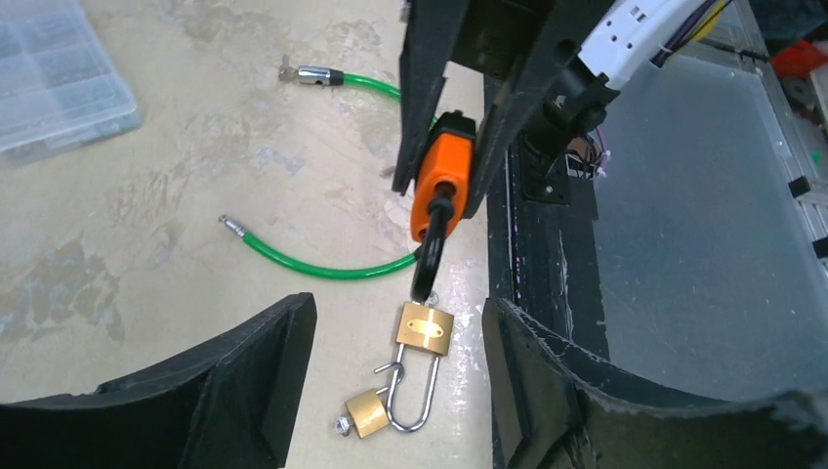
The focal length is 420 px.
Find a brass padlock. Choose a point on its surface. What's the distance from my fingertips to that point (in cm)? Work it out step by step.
Where the fingertips would meet: at (398, 306), depth ≈ 14.8 cm
Brass padlock: at (427, 322), depth ≈ 44.6 cm
Ahead = object depth - fingertip depth = 44.6 - 14.8 = 29.8 cm
Right of the fingertips ≈ 1.5 cm
Down from the fingertips ≈ 6.7 cm
Straight-line distance = √(ahead² + right² + down²) = √(29.8² + 1.5² + 6.7²) = 30.6 cm
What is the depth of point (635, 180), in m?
0.63
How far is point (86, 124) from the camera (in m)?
0.43
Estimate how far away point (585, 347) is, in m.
0.49
